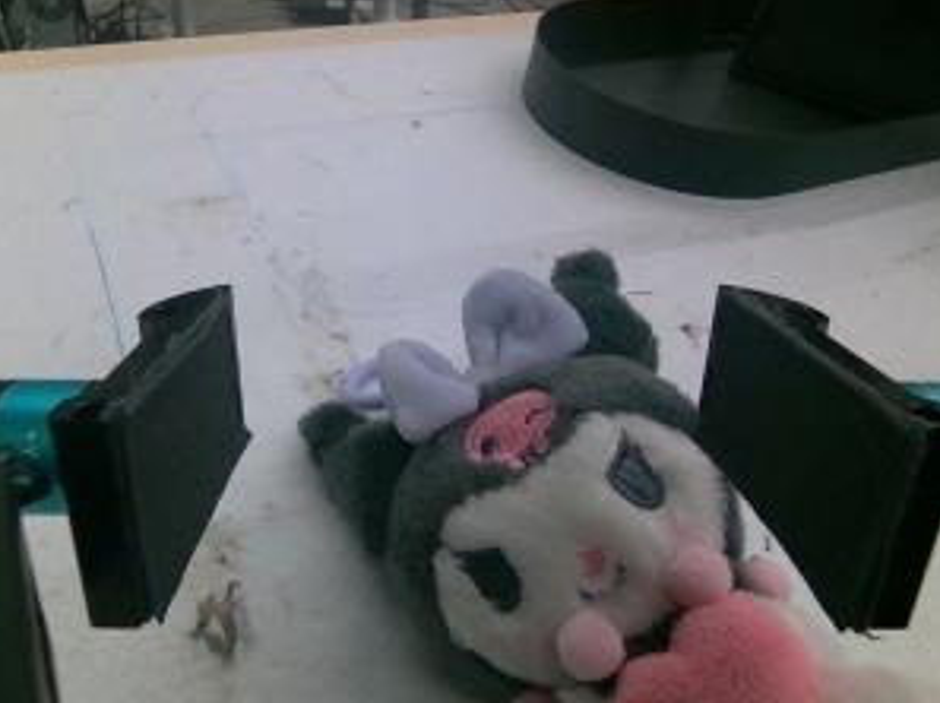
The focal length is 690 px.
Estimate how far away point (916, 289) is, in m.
0.260
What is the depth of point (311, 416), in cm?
17.4
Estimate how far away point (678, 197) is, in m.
0.291
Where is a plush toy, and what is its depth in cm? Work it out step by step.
Pixel: (530, 489)
Edge pixels: (448, 641), (713, 469)
Apparent span = sqrt((713 - 448)**2 + (641 - 469)**2) = 316 px
Actual span ~ 5.6 cm
Depth = focal length * actual span / apparent span = 690 * 5.6 / 316 = 12.2 cm
